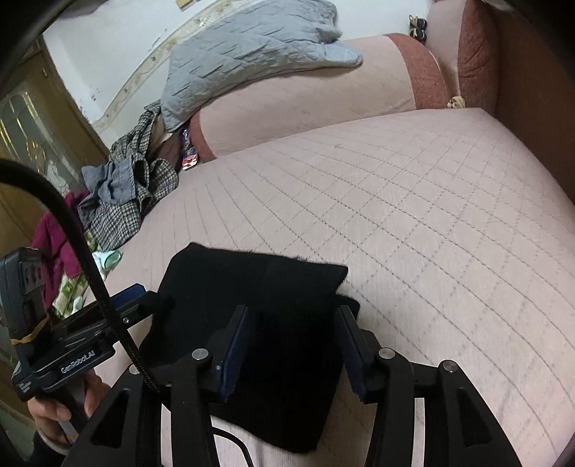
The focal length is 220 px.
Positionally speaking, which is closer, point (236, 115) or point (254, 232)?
point (254, 232)

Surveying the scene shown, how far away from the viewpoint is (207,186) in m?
0.480

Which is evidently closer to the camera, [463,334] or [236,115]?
[463,334]

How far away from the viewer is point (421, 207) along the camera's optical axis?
8.29 inches

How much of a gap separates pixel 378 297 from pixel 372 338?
0.325 ft

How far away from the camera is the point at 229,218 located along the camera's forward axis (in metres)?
0.351

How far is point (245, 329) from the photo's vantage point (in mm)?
100

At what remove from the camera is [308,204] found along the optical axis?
292mm

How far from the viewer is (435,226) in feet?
0.623

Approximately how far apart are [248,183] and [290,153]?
10.8 centimetres

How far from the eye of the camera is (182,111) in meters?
0.568

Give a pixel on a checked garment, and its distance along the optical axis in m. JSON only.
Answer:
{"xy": [122, 208], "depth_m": 0.505}

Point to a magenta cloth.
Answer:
[58, 236]

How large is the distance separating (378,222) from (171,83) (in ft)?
2.596

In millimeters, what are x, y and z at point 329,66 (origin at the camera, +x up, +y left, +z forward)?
(443, -97, 372)

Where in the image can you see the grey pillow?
[244,60]

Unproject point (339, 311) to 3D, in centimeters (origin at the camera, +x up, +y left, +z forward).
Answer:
(-2.9, -2.6, 10.8)

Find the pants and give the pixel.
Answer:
(251, 305)

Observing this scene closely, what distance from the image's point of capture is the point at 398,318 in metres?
0.155

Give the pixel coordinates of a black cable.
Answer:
(90, 272)

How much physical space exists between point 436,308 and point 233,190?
38.2 cm

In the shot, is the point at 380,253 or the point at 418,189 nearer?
the point at 380,253
